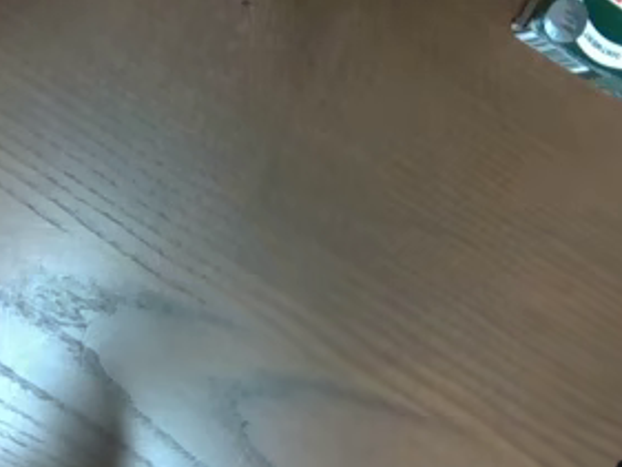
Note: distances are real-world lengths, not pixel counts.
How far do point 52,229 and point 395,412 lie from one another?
0.186 metres

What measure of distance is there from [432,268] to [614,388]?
0.370 ft

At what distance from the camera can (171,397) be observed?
340 mm

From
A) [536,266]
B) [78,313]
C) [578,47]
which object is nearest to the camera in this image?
[578,47]

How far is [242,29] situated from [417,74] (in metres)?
0.079

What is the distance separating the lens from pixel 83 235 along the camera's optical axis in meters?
0.319

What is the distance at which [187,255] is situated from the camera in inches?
12.86

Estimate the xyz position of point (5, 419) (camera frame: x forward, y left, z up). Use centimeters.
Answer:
(33.2, 14.8, -9.0)

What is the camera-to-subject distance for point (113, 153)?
0.313 meters

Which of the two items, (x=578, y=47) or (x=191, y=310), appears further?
(x=191, y=310)

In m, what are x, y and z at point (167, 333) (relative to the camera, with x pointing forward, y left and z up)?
(0.333, 0.068, -0.047)

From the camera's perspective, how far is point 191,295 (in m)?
0.330

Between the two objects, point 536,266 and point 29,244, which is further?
point 536,266

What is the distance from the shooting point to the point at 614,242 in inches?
13.76

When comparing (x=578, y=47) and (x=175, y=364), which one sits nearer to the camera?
(x=578, y=47)

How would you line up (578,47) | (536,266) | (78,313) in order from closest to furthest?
(578,47), (78,313), (536,266)

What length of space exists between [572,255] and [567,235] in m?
0.010

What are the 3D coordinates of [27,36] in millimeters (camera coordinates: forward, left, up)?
(299, 121, 84)

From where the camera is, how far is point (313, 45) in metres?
0.315

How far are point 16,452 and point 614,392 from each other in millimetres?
295

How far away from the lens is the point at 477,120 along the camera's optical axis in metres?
0.330

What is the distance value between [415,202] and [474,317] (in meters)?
0.064

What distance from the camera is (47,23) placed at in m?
0.299
